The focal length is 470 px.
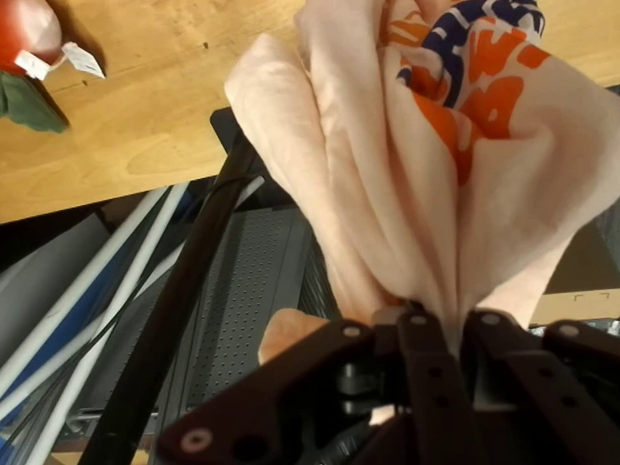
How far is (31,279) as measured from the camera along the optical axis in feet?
4.485

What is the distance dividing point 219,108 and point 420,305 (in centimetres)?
45.7

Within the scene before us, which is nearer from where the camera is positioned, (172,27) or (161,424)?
(172,27)

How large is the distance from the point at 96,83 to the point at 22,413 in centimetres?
105.1

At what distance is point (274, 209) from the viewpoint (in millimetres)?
1564

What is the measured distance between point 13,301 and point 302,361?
1.455 metres

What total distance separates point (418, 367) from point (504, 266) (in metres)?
0.056

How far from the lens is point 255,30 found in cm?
48.0

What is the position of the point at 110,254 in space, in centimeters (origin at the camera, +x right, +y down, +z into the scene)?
(-46.1, 5.2, 113.7)

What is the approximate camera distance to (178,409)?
985 millimetres

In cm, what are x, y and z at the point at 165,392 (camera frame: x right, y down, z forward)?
(-30.0, 33.5, 101.3)

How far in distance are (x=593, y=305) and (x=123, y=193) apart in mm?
771

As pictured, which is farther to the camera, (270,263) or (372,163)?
(270,263)

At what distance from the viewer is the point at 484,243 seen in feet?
0.460

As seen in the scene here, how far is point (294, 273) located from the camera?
1.309 metres

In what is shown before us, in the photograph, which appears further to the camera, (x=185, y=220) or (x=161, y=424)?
(x=185, y=220)

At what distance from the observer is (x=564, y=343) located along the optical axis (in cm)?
11.3

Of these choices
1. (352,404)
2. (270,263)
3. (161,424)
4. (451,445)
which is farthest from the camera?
(270,263)

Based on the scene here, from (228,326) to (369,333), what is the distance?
3.697ft

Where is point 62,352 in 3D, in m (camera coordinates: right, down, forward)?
(-0.635, 0.311, 1.265)

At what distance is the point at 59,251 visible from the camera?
1.472 meters

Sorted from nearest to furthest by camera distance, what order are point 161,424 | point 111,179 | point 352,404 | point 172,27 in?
point 352,404 → point 172,27 → point 111,179 → point 161,424

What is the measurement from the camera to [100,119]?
0.577 m
